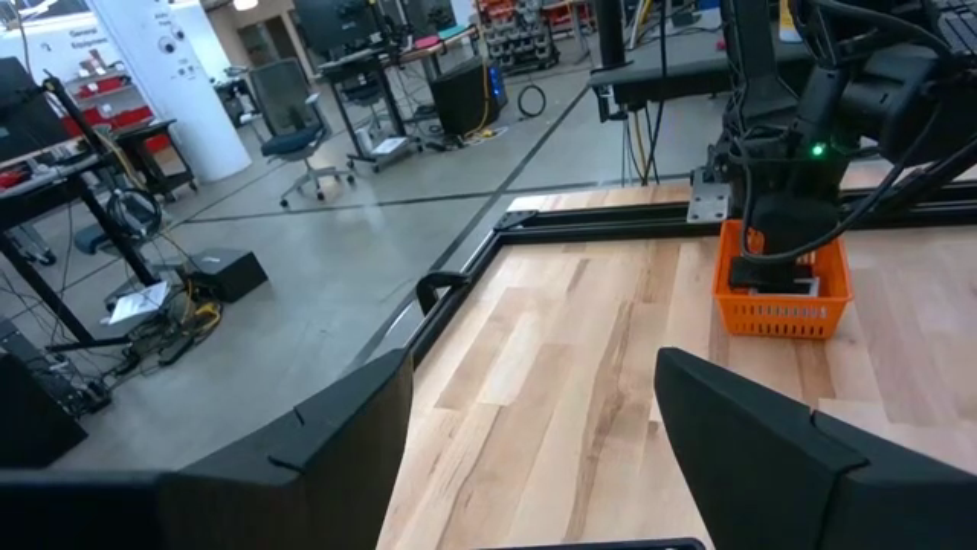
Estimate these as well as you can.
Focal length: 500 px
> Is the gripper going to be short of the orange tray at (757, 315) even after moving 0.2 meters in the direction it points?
yep
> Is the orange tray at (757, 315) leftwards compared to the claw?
nope
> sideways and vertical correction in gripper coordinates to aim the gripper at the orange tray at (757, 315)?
right by 0.239 meters and down by 0.134 meters
